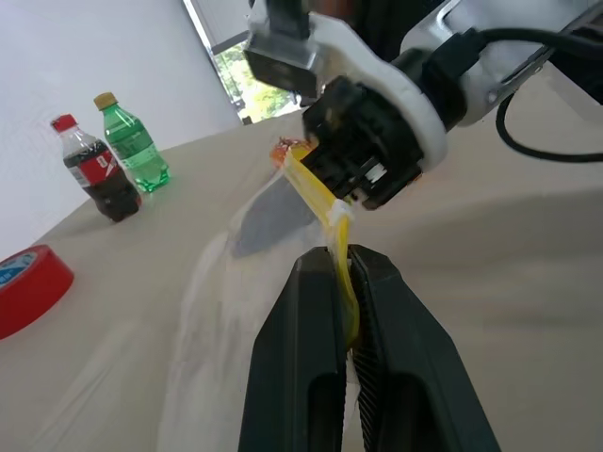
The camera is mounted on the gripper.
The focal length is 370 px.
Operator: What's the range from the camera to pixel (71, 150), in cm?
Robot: Approx. 49.3 cm.
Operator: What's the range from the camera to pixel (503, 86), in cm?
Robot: Approx. 17.0 cm.
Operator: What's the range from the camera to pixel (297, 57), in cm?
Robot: Approx. 16.5 cm.
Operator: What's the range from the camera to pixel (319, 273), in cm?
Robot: Approx. 7.5 cm.
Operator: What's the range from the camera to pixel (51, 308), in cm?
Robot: Approx. 41.4 cm.
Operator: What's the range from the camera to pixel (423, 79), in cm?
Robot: Approx. 16.9 cm.
